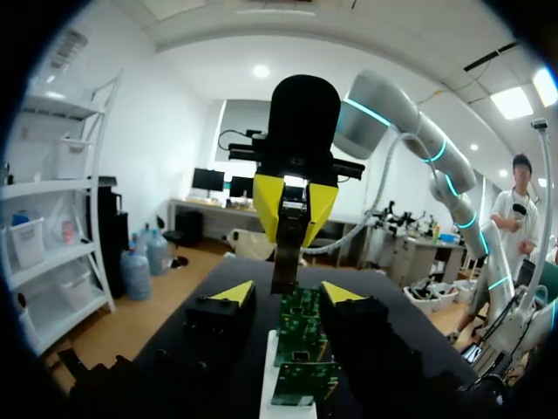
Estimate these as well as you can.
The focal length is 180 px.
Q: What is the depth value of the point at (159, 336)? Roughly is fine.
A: 0.23 m.
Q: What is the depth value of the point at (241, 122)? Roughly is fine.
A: 2.88 m.
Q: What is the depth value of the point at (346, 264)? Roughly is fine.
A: 2.78 m.
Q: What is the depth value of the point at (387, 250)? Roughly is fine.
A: 2.18 m.
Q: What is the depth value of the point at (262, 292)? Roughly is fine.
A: 0.50 m.
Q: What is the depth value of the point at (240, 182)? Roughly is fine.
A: 2.68 m.
